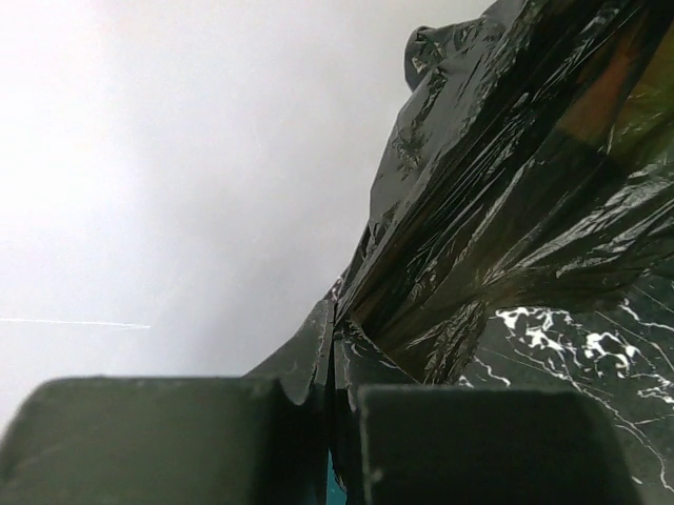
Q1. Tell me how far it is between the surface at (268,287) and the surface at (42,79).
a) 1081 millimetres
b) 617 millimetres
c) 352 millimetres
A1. c)

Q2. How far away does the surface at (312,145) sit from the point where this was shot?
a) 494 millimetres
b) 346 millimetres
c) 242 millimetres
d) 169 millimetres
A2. a)

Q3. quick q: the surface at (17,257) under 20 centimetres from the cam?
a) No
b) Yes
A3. a)

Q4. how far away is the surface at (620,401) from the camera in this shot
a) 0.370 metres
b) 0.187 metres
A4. a)

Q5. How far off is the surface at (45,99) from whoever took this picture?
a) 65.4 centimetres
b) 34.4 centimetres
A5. b)

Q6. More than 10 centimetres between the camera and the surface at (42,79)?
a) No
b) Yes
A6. b)

